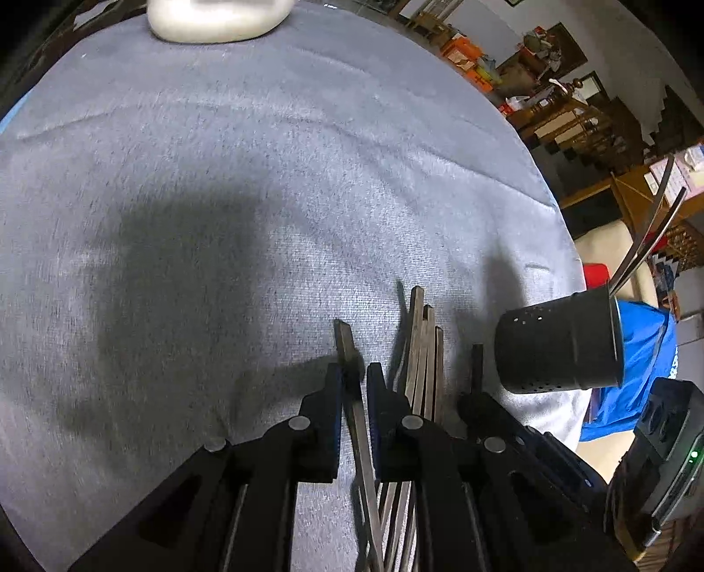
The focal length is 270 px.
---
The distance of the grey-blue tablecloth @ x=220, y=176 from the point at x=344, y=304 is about 3.8 in.
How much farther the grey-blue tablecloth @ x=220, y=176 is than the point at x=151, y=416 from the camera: 1.5 in.
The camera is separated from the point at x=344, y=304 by 5.4 in.
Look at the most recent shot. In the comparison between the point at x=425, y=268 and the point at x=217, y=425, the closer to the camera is the point at x=217, y=425.
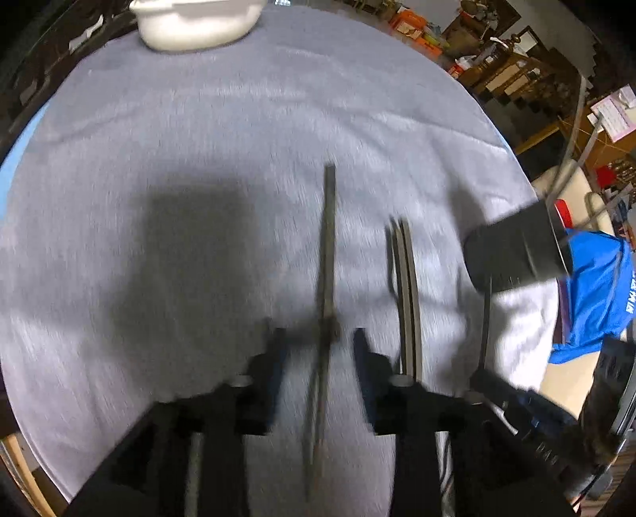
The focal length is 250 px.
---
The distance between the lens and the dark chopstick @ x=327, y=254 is 6.2 in.
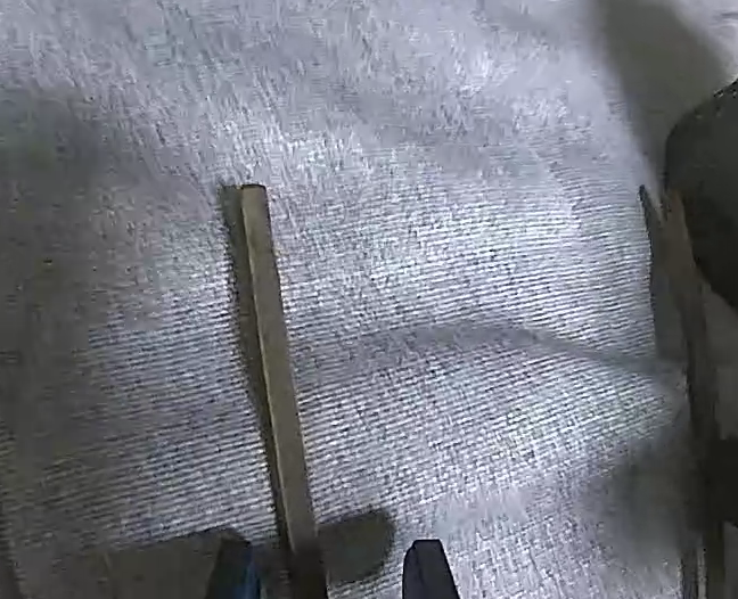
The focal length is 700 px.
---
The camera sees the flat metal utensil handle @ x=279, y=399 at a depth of 5.5 in.
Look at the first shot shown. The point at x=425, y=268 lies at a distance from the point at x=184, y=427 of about 6.4 in.
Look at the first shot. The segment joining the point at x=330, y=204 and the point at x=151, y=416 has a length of 5.6 in.
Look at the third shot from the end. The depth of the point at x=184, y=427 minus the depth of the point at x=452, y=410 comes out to -2.6 in.
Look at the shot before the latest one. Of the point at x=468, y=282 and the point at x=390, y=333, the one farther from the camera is the point at x=468, y=282.
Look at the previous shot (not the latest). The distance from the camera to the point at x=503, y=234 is 6.5 in.
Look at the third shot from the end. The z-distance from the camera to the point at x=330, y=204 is 5.8 in.
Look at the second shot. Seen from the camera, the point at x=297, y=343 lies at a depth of 5.5 in.
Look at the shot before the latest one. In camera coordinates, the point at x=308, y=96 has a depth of 7.6 in.
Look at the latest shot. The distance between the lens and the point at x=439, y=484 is 5.7 in.
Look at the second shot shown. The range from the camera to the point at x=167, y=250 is 4.9 in.
